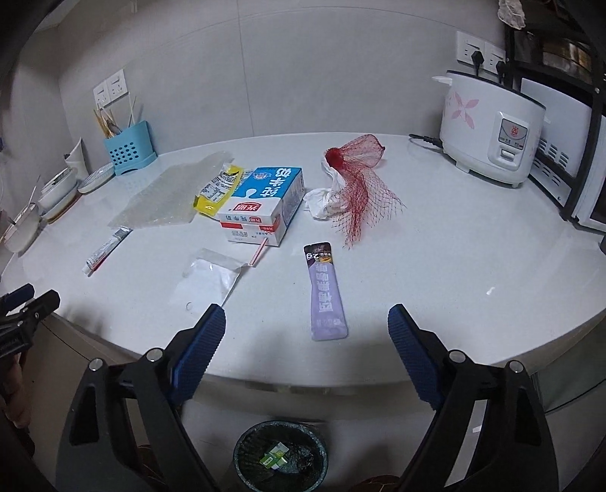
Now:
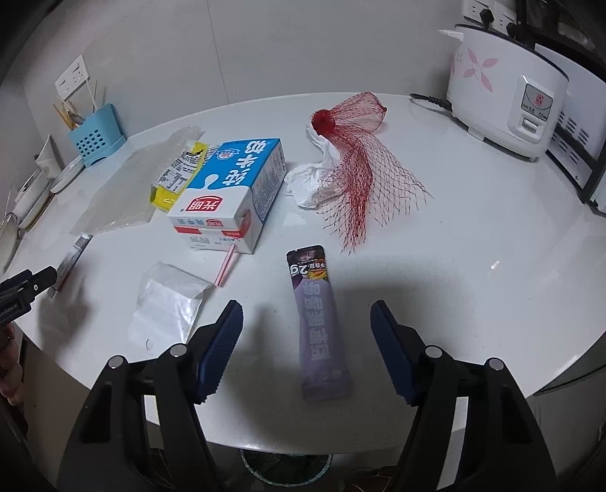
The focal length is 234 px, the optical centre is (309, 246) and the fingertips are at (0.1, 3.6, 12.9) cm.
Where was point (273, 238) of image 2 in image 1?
[293, 238]
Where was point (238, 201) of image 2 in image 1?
[273, 206]
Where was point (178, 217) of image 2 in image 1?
[227, 214]
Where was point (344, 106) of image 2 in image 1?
[351, 145]
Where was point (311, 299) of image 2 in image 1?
[321, 274]
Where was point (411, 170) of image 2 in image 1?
[400, 195]
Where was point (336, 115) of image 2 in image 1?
[344, 152]
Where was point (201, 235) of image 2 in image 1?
[242, 229]
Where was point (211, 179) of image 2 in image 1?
[251, 191]
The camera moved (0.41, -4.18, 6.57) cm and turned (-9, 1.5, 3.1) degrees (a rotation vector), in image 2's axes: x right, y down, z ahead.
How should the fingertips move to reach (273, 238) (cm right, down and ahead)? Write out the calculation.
Match in image 1: (293, 238)
Lens distortion: small
Without the rotation = (293, 238) rotated by (9, -1.5, -3.1) degrees = (285, 202)
Parallax in y = 202 − 238 = -36 px
Pixels from centre = 202 − 246 = -44 px
Depth = (focal length × move down − pixels from centre × move ahead) ÷ parallax = (234 × (-4.18) − (-44) × 6.57) ÷ (-36) = (-978.12 − (-289.08)) ÷ (-36) = -689.04 ÷ (-36) = 19.1 cm
Right of the camera = (x − centre x) × depth ÷ focal length = (273 − 309) × 19.1 ÷ 234 = -2.9 cm
Down from the camera = (y − centre y) × depth ÷ focal length = (238 − 246) × 19.1 ÷ 234 = -0.7 cm
From the fingertips = (right, down, depth) − fingertips = (-2.9, -0.7, 19.1) − (0.1, 3.6, 12.9) = (-3.0, -4.3, 6.2) cm
Between the fingers? no
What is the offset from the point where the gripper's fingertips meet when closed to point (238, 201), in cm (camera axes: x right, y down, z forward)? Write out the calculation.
Match in image 1: (273, 206)
Lens distortion: small
Without the rotation = (273, 206) rotated by (9, -1.5, -3.1) degrees = (262, 169)
Parallax in y = 169 − 201 = -32 px
Pixels from centre = 169 − 246 = -77 px
Depth = (focal length × move down − pixels from centre × move ahead) ÷ parallax = (234 × (-4.18) − (-77) × 6.57) ÷ (-32) = (-978.12 − (-505.89)) ÷ (-32) = -472.23 ÷ (-32) = 14.8 cm
Right of the camera ≈ -4.7 cm
Down from the camera ≈ -3.0 cm
From the fingertips = (right, down, depth) − fingertips = (-4.7, -3.0, 14.8) − (0.1, 3.6, 12.9) = (-4.8, -6.6, 1.9) cm
Between the fingers? no
